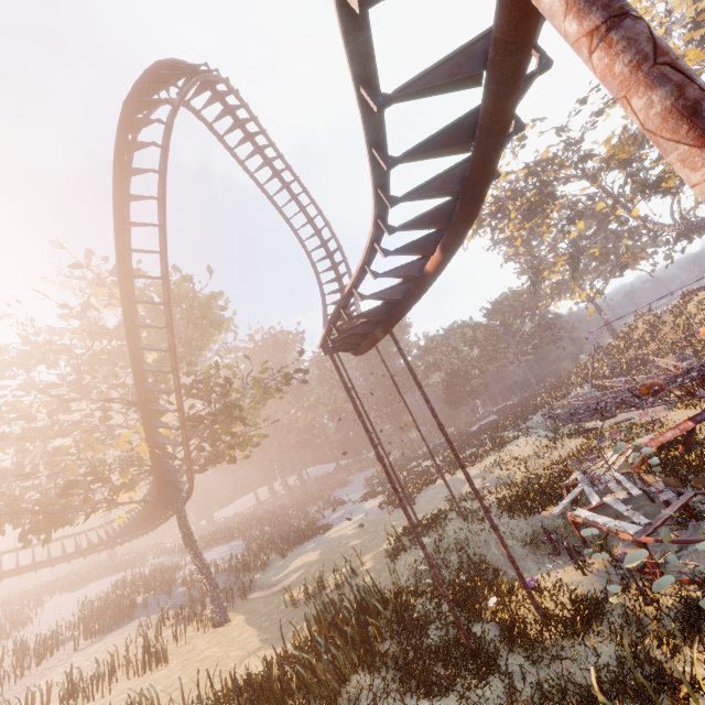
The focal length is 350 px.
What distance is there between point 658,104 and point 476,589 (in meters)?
14.5

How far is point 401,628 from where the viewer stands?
1027 cm

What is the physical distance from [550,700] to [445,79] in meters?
10.9

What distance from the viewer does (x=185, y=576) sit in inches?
1035

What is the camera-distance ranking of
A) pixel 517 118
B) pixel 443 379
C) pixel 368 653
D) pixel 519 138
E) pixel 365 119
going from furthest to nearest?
pixel 443 379 > pixel 519 138 > pixel 368 653 > pixel 517 118 > pixel 365 119

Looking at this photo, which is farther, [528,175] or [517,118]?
[528,175]

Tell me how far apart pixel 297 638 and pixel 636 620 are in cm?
1004

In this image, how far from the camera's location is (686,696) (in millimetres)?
6188

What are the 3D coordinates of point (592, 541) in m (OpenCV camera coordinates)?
(8.35, 6.58, 12.28)

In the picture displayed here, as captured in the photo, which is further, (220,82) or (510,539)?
(220,82)

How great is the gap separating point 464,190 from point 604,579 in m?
11.7

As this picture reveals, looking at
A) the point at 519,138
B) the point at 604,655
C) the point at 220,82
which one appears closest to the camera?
the point at 604,655

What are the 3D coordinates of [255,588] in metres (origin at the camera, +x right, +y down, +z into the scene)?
(-5.95, 14.43, 21.53)

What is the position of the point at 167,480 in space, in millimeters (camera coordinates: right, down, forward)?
(-8874, 6172, 16953)

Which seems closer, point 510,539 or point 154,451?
point 510,539

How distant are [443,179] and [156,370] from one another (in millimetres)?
12835

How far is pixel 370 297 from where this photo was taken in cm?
802

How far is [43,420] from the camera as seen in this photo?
17609 millimetres

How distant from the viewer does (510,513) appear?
597 inches

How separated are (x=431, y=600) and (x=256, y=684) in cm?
552

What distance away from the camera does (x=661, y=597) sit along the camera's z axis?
823 cm

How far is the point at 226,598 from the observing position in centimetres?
1972

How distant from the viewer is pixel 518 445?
2628 cm
